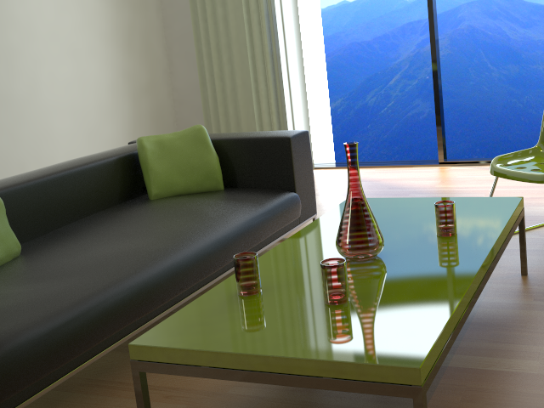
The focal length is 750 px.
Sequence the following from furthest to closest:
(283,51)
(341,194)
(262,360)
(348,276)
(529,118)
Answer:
1. (529,118)
2. (283,51)
3. (341,194)
4. (348,276)
5. (262,360)

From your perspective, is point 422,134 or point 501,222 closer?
point 501,222

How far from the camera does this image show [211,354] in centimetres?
196

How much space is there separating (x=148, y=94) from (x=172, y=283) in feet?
13.0

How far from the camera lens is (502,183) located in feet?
16.6

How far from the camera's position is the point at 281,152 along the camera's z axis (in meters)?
3.87

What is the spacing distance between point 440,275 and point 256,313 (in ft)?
1.91

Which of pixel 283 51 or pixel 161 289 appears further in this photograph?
pixel 283 51

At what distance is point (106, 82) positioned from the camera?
19.9 feet

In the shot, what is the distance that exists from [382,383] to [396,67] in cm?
1054

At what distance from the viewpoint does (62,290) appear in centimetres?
258

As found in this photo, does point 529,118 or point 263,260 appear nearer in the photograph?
point 263,260

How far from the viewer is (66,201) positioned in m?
3.50

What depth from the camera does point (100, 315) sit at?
2.50 meters

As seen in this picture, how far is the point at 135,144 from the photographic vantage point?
4.12 m

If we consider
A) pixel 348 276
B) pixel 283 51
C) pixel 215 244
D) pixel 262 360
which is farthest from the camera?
pixel 283 51

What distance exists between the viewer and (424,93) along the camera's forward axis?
38.9ft

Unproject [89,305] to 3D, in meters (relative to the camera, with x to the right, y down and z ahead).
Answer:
(-0.58, 0.32, 2.48)

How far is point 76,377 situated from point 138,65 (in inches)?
160

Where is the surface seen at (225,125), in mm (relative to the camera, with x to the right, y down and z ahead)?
(-398, -682, 6551)

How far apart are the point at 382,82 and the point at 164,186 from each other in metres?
8.58

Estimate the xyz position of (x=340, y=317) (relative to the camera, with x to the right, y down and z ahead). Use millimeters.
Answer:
(188, 310, 2073)

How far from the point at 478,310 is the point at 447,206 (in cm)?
49
